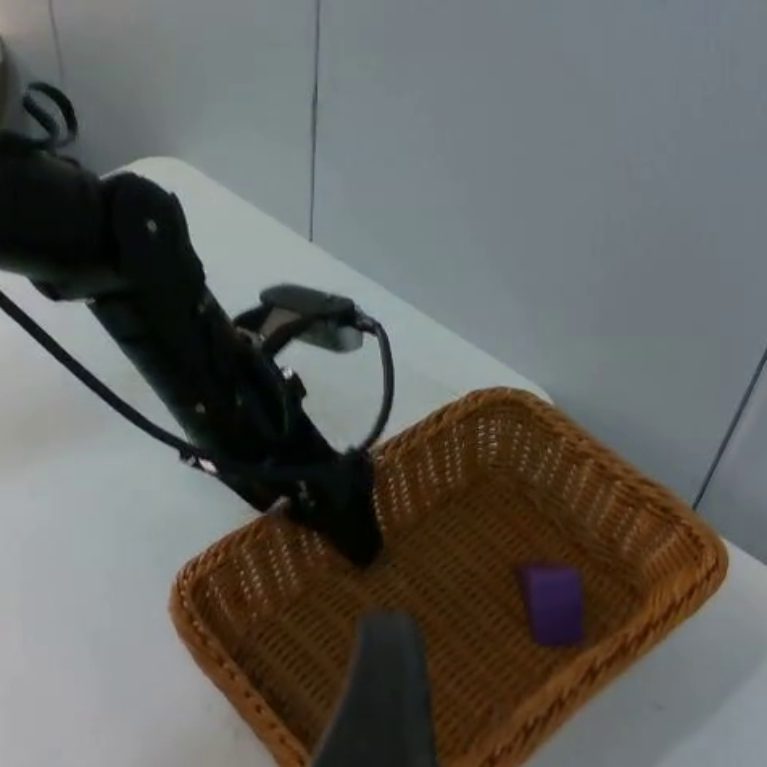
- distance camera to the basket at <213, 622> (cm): 59
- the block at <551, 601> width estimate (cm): 4
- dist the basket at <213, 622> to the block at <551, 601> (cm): 21
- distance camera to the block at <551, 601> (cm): 61
